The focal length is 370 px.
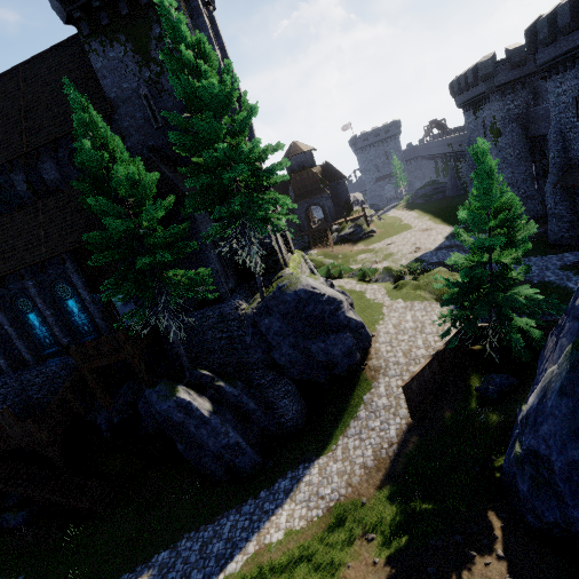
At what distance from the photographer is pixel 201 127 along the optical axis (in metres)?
14.9

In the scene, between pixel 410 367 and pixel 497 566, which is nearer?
pixel 497 566

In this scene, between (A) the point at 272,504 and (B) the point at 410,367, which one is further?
(B) the point at 410,367

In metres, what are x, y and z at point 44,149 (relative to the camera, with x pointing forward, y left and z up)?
(22.55, 14.59, 8.26)

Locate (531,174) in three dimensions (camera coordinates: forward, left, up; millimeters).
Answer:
(40851, -26701, 12539)

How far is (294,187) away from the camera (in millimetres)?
59614

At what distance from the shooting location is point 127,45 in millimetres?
20558

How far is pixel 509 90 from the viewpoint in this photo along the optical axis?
39.1 m

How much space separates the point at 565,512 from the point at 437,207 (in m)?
59.9

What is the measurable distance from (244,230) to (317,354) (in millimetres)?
7404

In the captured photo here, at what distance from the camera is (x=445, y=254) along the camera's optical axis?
39.0 m

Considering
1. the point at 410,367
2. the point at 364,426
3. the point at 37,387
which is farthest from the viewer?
the point at 37,387

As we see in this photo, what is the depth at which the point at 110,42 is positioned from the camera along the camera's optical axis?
20627 millimetres

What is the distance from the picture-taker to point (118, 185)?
15.8 meters

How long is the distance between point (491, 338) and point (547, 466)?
797 centimetres

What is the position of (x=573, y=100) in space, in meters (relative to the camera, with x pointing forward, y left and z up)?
(27.38, -20.80, 13.74)

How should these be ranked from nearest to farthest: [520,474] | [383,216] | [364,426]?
[520,474]
[364,426]
[383,216]

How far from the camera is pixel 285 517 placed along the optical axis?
15.6 meters

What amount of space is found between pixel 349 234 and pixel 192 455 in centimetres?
4327

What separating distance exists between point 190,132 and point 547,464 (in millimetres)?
18016

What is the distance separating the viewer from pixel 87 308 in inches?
878

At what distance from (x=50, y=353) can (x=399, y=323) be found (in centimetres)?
2253

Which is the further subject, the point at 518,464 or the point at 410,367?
the point at 410,367
